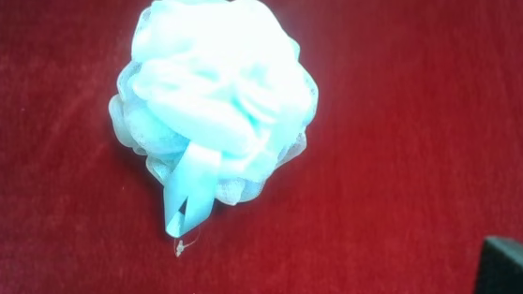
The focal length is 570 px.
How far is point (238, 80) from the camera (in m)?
0.341
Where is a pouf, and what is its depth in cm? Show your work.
Position in the image: (216, 95)
Opposite edges: (160, 0), (260, 192)
Size in the image = sqrt((260 - 160)^2 + (192 - 0)^2) = 216 px
Actual size ≈ 13.7 cm
Depth = focal length * actual size / size in the image = 570 * 13.7 / 216 = 36.2 cm
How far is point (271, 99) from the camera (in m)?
0.348
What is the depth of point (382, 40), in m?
0.491
